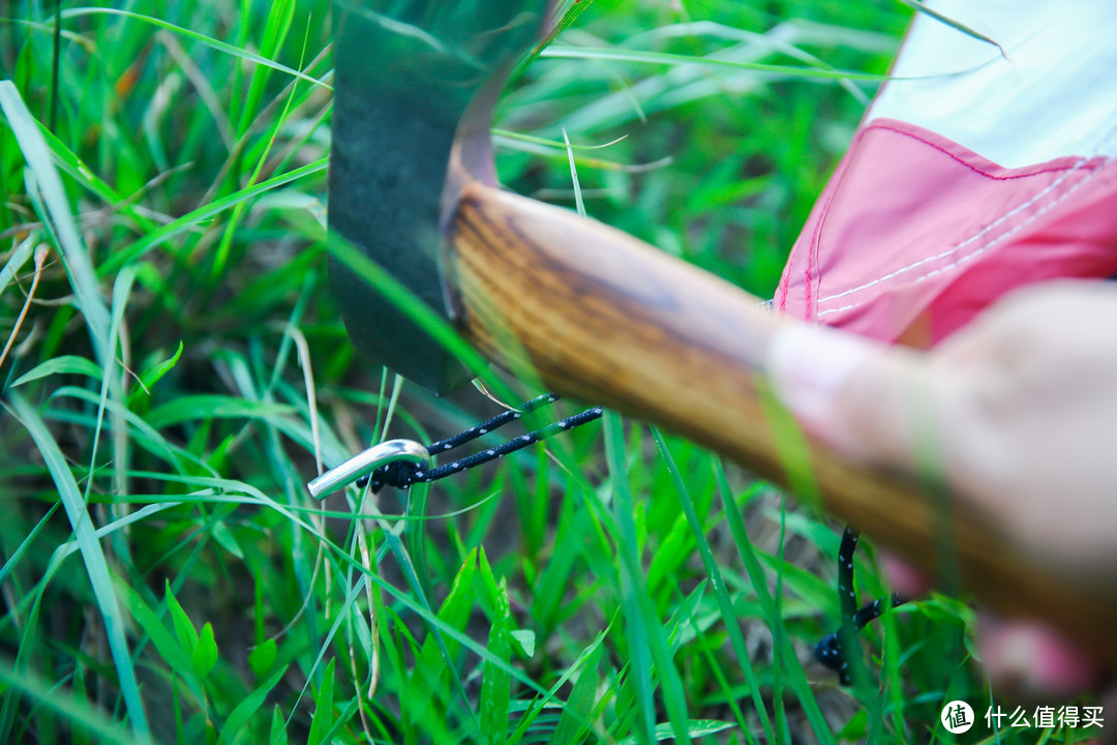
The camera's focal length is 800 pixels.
**Question:** What distance is there between the hooked tent peg at column 366, row 465 and the spot at pixel column 600, row 346? Measure in cm.
**Answer:** 9.1

**Question:** Tell me whether the hooked tent peg at column 366, row 465 is closer to the camera than the spot at pixel column 891, row 487. (Y/N)
**Answer:** N

**Question:** In this picture, how far from the camera is the spot at pixel column 436, row 266? Measure in cm.
**Answer:** 20.0

